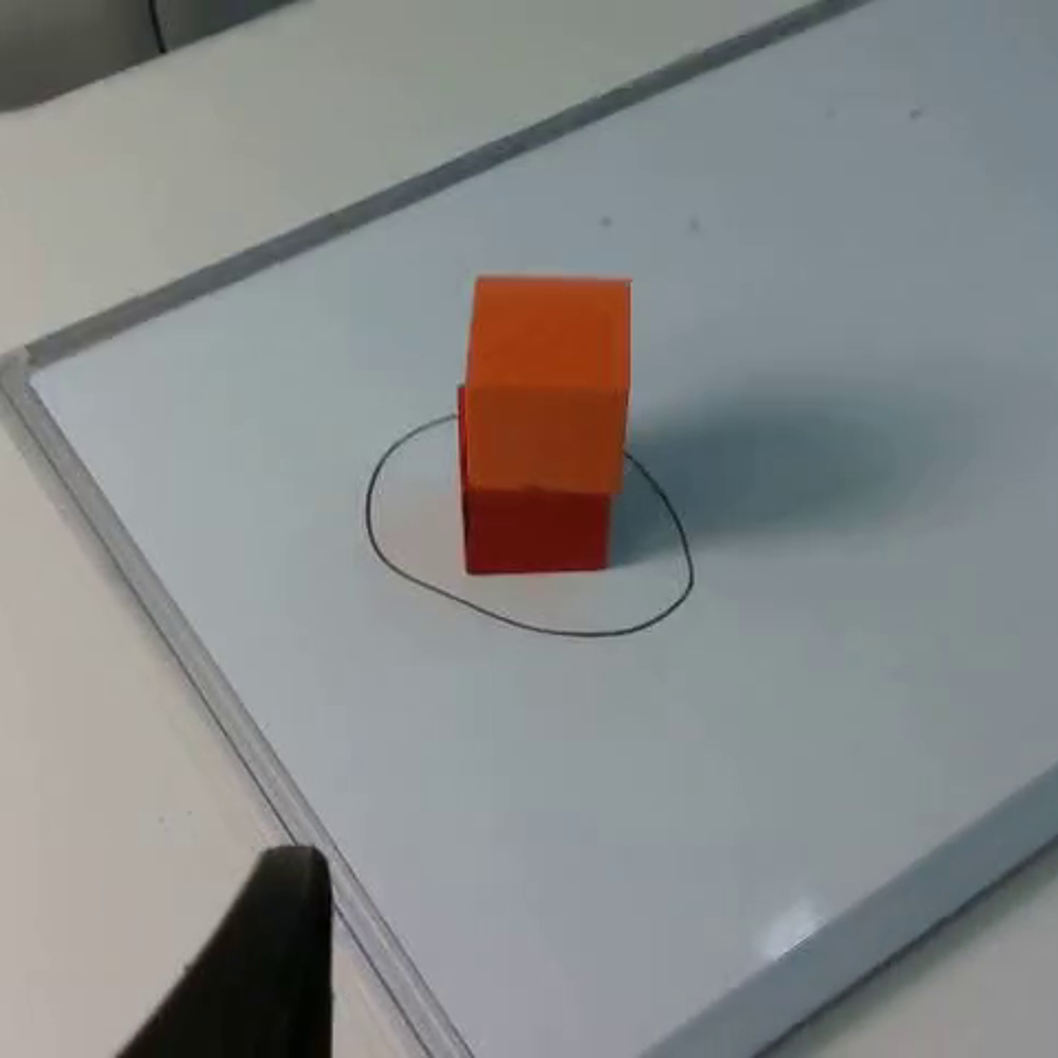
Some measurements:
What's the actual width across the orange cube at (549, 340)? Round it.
It's about 0.05 meters across.
